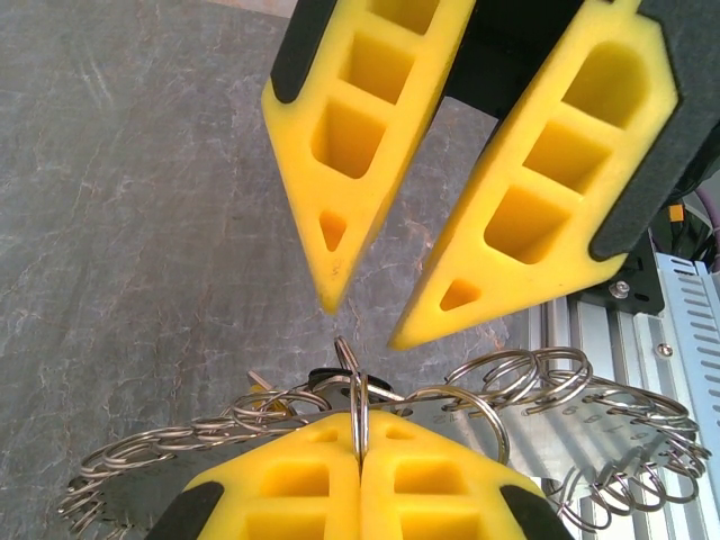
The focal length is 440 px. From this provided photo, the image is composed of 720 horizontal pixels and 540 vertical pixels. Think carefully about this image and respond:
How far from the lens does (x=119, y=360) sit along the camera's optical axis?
27.3 cm

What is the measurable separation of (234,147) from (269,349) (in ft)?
0.692

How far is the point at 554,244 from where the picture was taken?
0.071m

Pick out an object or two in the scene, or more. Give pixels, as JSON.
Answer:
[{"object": "keyring", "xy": [357, 407]}]

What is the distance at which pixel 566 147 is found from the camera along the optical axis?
0.070 meters

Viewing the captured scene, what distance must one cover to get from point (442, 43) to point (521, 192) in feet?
0.087

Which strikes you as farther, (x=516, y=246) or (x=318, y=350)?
(x=318, y=350)

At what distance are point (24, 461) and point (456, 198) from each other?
35.1cm

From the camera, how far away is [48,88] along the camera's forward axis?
43.9 cm

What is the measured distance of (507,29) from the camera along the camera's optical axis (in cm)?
10.4

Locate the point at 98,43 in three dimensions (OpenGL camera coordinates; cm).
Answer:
(-29.2, 25.9, -49.9)

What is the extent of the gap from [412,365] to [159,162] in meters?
0.279

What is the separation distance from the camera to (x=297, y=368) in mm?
281

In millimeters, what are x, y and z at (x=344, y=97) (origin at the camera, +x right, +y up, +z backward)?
(-2, 28, -71)

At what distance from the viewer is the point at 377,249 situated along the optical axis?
348 mm

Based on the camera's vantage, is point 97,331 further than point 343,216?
Yes

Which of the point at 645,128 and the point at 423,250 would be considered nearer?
the point at 645,128

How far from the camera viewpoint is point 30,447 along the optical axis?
23.9 cm
